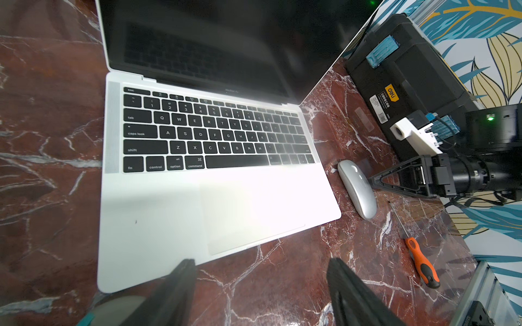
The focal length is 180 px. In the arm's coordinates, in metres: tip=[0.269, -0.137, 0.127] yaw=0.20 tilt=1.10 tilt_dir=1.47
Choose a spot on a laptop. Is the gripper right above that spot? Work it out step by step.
Laptop: at (214, 181)
Going straight down, the gripper lands at: (201, 272)
Gap right in the image ~ -0.002 m
Gap up in the image ~ 0.088 m
Image right, in the arm's axes = (cos(yaw), sin(yaw)) = (cos(0.20), sin(0.20)) = (0.980, 0.199)
Image up, in the arm's axes = (-sin(yaw), cos(yaw)) = (-0.199, 0.980)
Move = gap right * image right + gap up * image up = -0.002 * (0.980, 0.199) + 0.088 * (-0.199, 0.980) = (-0.019, 0.086) m
New position = tip + move = (0.269, -0.137) + (-0.019, 0.086) = (0.250, -0.051) m
Length of the move = sqrt((-0.019)**2 + 0.086**2) = 0.088 m
Lined up (within 0.02 m)? 0.088 >= 0.02, so no
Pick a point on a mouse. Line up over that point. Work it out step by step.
Mouse: at (357, 186)
Going straight down, the gripper lands at: (201, 272)
Gap right in the image ~ 0.263 m
Gap up in the image ~ 0.135 m
Image right, in the arm's axes = (cos(yaw), sin(yaw)) = (cos(0.20), sin(0.20)) = (0.980, 0.199)
Image up, in the arm's axes = (-sin(yaw), cos(yaw)) = (-0.199, 0.980)
Move = gap right * image right + gap up * image up = 0.263 * (0.980, 0.199) + 0.135 * (-0.199, 0.980) = (0.231, 0.185) m
New position = tip + move = (0.269, -0.137) + (0.231, 0.185) = (0.500, 0.048) m
Length of the move = sqrt(0.231**2 + 0.185**2) = 0.296 m
Lined up before moving (within 0.02 m)? 0.296 >= 0.02, so no
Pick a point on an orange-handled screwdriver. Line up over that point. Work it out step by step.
Orange-handled screwdriver: at (423, 265)
Going straight down, the gripper lands at: (201, 272)
Gap right in the image ~ 0.411 m
Gap up in the image ~ 0.015 m
Image right, in the arm's axes = (cos(yaw), sin(yaw)) = (cos(0.20), sin(0.20)) = (0.980, 0.199)
Image up, in the arm's axes = (-sin(yaw), cos(yaw)) = (-0.199, 0.980)
Move = gap right * image right + gap up * image up = 0.411 * (0.980, 0.199) + 0.015 * (-0.199, 0.980) = (0.400, 0.096) m
New position = tip + move = (0.269, -0.137) + (0.400, 0.096) = (0.669, -0.041) m
Length of the move = sqrt(0.400**2 + 0.096**2) = 0.411 m
Lined up before moving (within 0.02 m)? 0.411 >= 0.02, so no
